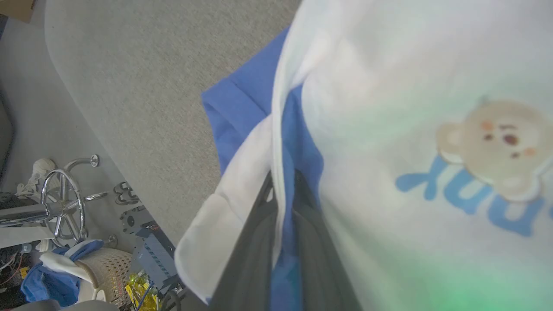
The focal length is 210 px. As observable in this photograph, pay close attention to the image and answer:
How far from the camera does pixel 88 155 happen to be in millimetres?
952

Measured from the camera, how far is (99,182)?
3.006ft

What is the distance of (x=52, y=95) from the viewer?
109.1 centimetres

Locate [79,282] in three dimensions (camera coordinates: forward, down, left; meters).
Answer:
(0.638, 0.404, 0.623)

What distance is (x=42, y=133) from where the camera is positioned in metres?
1.134

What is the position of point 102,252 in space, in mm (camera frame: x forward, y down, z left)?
(736, 352, 624)

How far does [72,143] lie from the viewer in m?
1.006

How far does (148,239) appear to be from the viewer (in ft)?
1.635

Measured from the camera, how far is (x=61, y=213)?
77.8 cm

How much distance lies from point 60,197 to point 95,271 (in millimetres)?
411

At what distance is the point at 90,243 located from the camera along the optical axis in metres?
0.722

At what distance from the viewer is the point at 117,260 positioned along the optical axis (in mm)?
725

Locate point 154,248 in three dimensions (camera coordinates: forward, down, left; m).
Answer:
(0.488, 0.219, 0.283)
